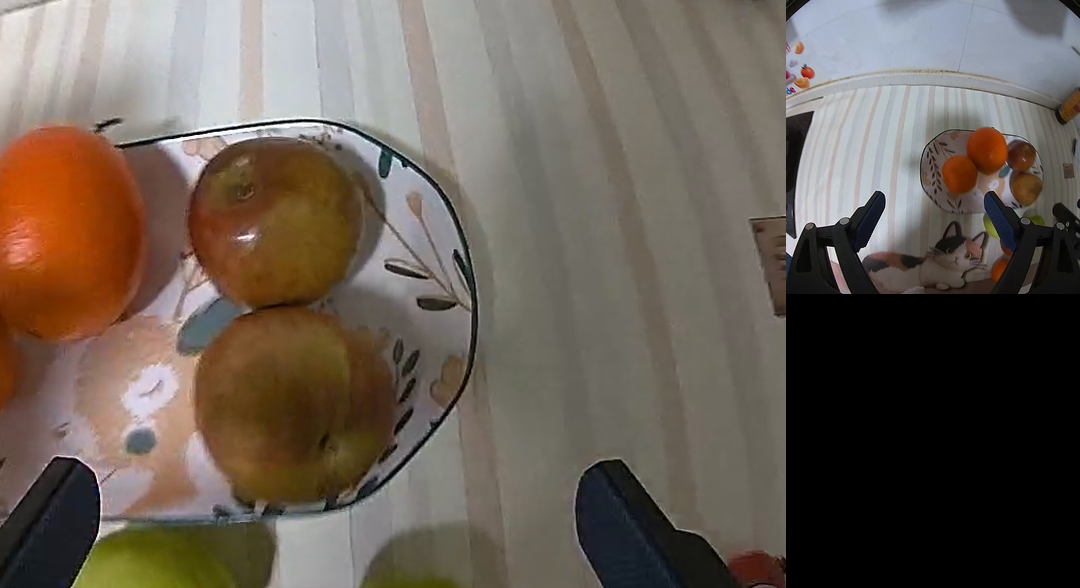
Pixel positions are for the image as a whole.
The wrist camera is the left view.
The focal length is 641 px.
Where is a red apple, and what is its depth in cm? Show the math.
Position in the image: (279, 221)
Edges: (193, 189), (356, 257)
Apparent size = √((356 - 193)² + (257 - 189)²) = 177 px
Real size ≈ 6.2 cm
Depth = focal length · real size / apparent size = 641 · 6.2 / 177 = 22.5 cm
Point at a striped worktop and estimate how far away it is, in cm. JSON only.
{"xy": [597, 167], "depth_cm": 27.4}
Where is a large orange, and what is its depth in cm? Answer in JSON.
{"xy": [60, 231], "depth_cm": 20.8}
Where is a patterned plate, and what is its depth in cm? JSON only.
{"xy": [433, 251], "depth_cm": 24.5}
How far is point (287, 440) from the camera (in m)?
0.18
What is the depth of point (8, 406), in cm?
25.7
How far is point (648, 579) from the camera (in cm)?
7.9
